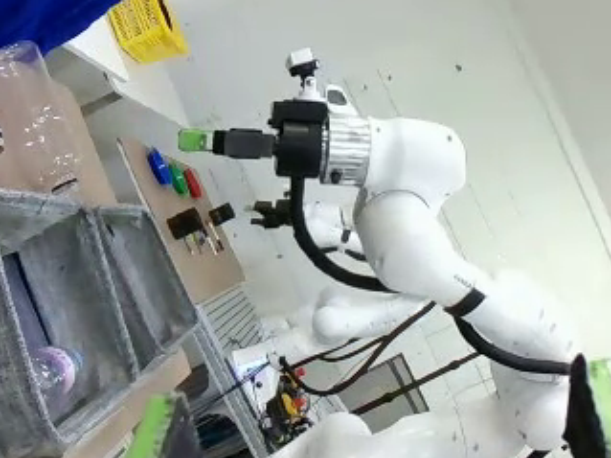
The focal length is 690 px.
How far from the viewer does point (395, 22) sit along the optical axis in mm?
3661

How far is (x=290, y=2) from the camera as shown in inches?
145.59

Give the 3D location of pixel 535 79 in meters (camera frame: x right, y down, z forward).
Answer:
(1.253, -0.817, 3.599)

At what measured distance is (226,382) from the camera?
2.10 meters

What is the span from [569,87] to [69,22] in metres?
2.90

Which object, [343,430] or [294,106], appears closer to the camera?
[294,106]

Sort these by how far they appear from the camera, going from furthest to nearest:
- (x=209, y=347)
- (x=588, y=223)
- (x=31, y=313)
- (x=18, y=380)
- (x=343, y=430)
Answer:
(x=588, y=223) → (x=209, y=347) → (x=343, y=430) → (x=31, y=313) → (x=18, y=380)

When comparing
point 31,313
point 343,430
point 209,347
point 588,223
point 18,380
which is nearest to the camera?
point 18,380

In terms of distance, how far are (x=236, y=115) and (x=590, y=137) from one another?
1887 mm

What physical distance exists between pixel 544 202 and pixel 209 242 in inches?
72.94

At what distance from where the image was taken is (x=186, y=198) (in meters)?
2.81

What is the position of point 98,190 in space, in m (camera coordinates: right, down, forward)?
(-0.373, -0.067, 1.215)

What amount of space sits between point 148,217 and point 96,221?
0.910ft

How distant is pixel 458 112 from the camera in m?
3.64

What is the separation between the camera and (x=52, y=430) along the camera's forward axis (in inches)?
20.29

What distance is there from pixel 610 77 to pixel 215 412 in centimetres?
221.1

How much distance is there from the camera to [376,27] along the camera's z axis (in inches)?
144.45

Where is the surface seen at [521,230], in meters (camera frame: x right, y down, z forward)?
(1.157, 0.013, 3.599)

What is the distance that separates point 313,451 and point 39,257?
20.96 inches

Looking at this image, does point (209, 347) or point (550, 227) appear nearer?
point (209, 347)

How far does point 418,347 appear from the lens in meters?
3.40

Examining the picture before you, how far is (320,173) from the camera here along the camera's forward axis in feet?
2.61

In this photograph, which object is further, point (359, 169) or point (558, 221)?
point (558, 221)
